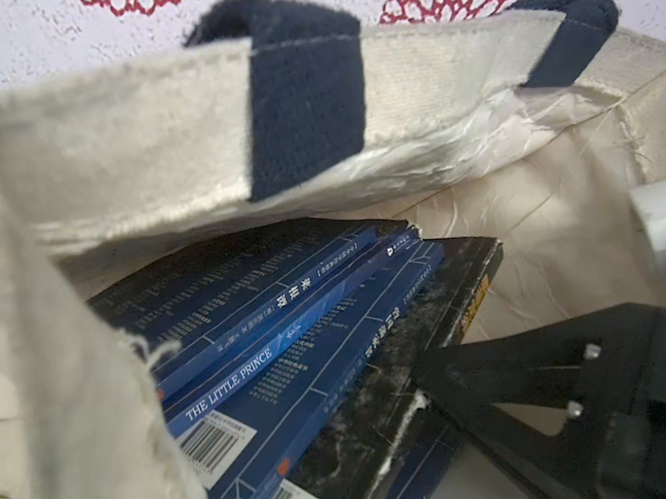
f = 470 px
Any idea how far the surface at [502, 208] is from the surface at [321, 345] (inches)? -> 6.0 inches
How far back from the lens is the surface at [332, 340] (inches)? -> 7.9 inches
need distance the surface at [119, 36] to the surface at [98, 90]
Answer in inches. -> 19.5 inches
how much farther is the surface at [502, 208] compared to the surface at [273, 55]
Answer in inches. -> 8.6 inches
